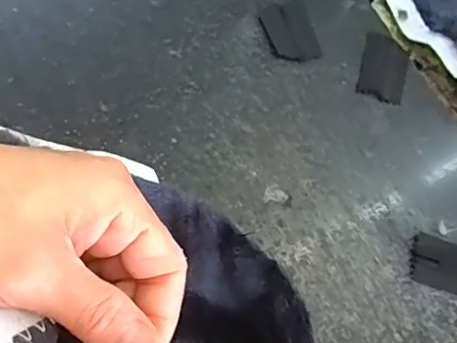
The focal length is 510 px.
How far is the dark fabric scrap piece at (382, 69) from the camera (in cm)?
31.7
